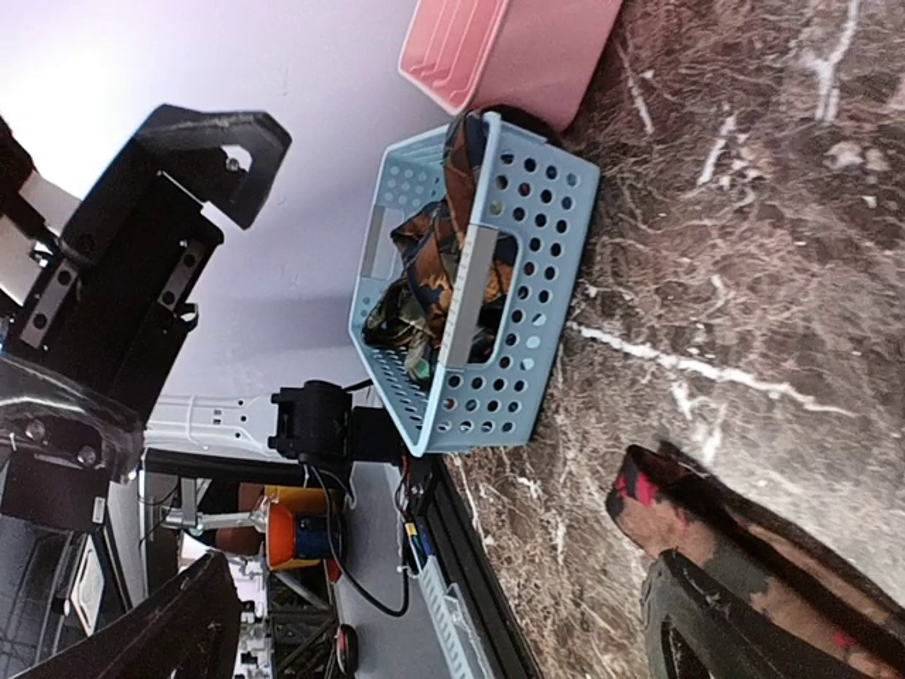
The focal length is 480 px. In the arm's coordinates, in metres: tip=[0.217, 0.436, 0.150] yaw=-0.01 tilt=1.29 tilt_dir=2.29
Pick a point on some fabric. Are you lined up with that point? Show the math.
Fabric: at (665, 501)
Spot straight below the gripper: (781, 523)
Error right in the picture ≈ -0.043 m
Error up in the picture ≈ 0.015 m
Picture right, in the arm's axes = (cos(yaw), sin(yaw)) = (cos(-0.01), sin(-0.01)) = (1.000, -0.010)
Picture up, in the arm's axes = (-sin(yaw), cos(yaw)) = (0.010, 1.000)
Move = error right * picture right + error up * picture up = -0.043 * (1.000, -0.010) + 0.015 * (0.010, 1.000) = (-0.043, 0.015) m
Target = tip + move = (0.217, 0.436) + (-0.043, 0.015) = (0.174, 0.451) m
Distance to move = sqrt((-0.043)^2 + 0.015^2) = 0.046 m
Lined up (within 0.02 m)? 0.046 >= 0.02, so no
